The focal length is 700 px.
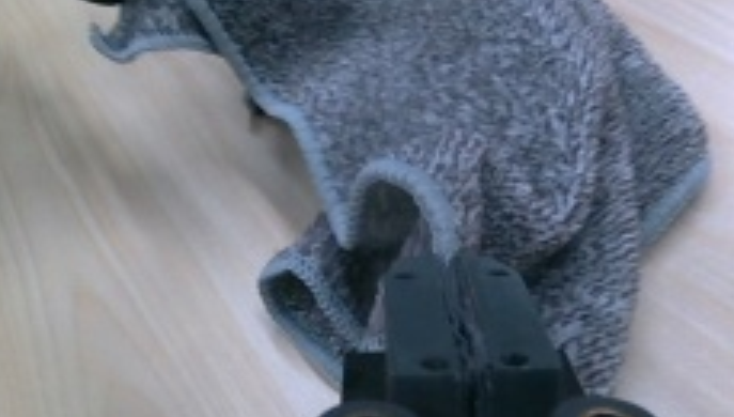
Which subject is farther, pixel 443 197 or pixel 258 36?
pixel 258 36

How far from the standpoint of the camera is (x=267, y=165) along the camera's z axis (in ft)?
0.815

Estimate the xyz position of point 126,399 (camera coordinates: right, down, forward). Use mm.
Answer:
(-66, 52, 189)

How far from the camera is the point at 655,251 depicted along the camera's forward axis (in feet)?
0.615

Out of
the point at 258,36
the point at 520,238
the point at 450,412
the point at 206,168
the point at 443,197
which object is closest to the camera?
the point at 450,412

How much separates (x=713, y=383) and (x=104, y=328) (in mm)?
168

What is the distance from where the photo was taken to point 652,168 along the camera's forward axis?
0.196m

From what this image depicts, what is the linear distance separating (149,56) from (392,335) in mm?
270

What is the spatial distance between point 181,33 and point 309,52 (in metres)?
0.037

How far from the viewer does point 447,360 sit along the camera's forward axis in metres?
0.079

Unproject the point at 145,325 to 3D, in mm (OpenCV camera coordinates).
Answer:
(-66, 35, 206)

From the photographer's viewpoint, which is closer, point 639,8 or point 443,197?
point 443,197

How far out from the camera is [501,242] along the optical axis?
167 millimetres

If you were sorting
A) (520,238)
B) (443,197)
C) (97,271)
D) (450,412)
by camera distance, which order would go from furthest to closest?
(97,271) → (520,238) → (443,197) → (450,412)

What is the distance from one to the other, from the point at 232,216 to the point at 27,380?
79mm

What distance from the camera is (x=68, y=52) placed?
34.1 cm

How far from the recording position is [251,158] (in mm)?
253

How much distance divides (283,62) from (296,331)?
7.6 centimetres

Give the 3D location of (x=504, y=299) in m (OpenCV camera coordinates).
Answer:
(0.019, 0.013, 0.094)

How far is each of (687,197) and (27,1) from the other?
0.356 metres

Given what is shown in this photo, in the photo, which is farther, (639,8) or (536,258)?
(639,8)

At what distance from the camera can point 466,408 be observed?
79mm

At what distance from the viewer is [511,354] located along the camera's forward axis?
80 millimetres
